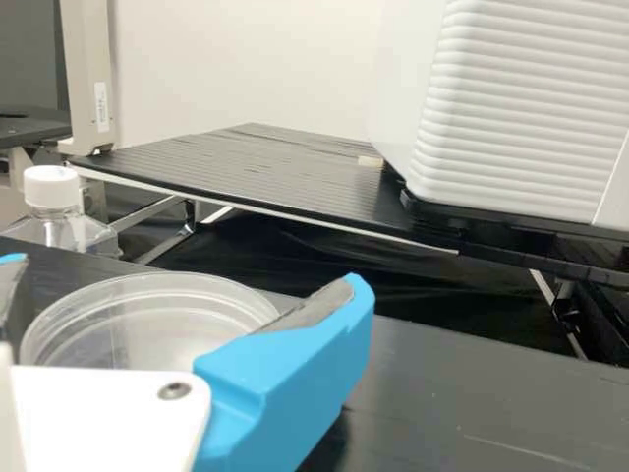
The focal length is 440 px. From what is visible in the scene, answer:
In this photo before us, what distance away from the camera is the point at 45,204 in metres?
0.35

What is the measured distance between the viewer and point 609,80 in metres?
0.28

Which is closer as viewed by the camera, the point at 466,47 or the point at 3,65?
the point at 466,47

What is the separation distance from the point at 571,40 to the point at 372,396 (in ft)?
0.83

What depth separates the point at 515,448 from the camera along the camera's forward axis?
156 mm

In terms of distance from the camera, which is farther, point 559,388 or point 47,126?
point 47,126

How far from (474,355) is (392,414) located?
0.06 m

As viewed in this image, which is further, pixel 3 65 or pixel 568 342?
pixel 3 65

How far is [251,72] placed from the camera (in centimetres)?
99.7

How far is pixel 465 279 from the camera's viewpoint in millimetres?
713

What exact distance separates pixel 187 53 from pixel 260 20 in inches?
7.41

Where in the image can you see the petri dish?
(148, 320)

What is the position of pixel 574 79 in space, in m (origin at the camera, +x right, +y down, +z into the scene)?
(0.167, -0.100, 0.286)

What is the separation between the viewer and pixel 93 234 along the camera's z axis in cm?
37.3

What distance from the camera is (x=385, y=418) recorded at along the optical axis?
6.38 inches

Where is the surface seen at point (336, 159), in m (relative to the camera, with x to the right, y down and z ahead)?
(0.036, -0.120, 0.700)

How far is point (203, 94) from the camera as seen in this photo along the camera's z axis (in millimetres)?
1034

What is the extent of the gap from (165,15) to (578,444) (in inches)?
42.96
